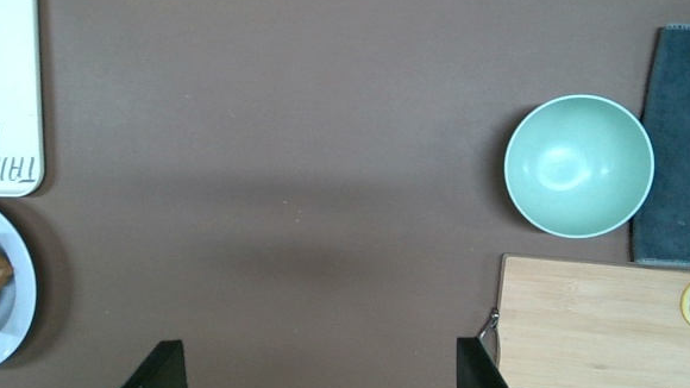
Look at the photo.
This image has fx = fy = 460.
Question: How far must the end effector move forward until its tips are level with the cutting board at (596, 337)?
Answer: 28.9 centimetres

Question: 70 centimetres forward along the gripper axis — would that still leave it short of the mint-green bowl at (578, 169)? True or false?
Answer: False

Question: Calculate the gripper-frame translation, excluding approach, that aligns the gripper with the mint-green bowl at (578, 169).
Answer: Right by 24.2 centimetres; up by 3.3 centimetres

Question: Based on this wrist cam shot, is the cutting board at (596, 337) left of where the TCP is now? True or false?
Answer: False

